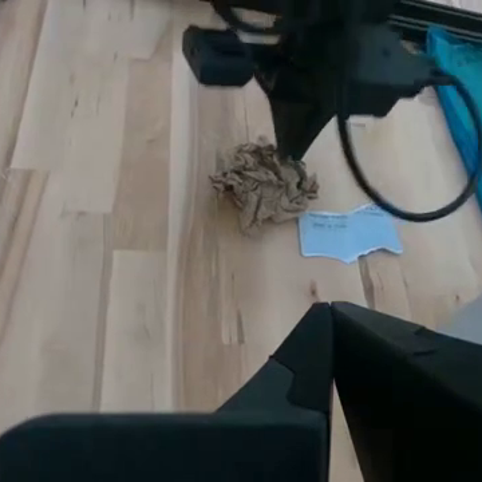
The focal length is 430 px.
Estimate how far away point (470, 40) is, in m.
0.632
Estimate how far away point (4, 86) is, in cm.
39.9
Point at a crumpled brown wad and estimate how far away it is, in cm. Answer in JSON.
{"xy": [261, 185], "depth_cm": 40.8}
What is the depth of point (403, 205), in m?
0.470
